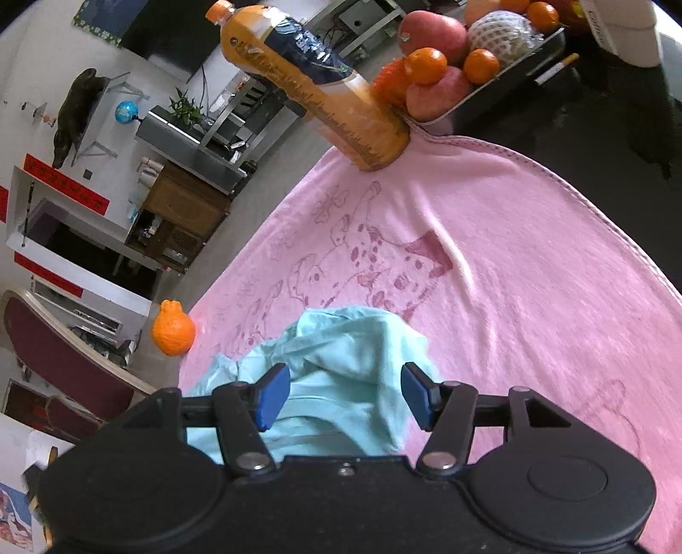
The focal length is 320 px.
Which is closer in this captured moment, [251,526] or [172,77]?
[251,526]

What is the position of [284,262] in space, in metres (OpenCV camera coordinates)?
(-0.094, -0.050, 0.463)

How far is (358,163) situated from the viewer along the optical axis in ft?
1.288

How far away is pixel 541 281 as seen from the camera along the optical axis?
0.197 metres

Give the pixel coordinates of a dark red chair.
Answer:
(56, 362)

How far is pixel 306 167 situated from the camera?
1548 millimetres

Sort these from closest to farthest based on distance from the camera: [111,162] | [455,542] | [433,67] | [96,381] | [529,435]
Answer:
1. [455,542]
2. [529,435]
3. [433,67]
4. [96,381]
5. [111,162]

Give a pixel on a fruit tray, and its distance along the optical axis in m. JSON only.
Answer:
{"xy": [503, 81], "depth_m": 0.252}

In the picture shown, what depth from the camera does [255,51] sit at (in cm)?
24.6

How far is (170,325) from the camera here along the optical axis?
0.579m

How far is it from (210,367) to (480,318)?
433mm

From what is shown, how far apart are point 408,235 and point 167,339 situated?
526 millimetres

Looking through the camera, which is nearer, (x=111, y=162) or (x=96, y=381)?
(x=96, y=381)

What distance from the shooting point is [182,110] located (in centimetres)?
172.7

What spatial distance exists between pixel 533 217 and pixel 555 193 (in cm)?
3.1

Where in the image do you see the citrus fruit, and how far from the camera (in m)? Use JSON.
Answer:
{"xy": [173, 328], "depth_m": 0.581}

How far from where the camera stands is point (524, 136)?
0.814 ft

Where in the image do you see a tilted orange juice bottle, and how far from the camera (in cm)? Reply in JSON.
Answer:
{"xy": [316, 90], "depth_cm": 29.2}

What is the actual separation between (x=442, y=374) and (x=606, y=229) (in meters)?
0.167

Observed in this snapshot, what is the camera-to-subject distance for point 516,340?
19.5cm

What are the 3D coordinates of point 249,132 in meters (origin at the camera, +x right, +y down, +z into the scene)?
(-0.697, -1.169, 1.984)
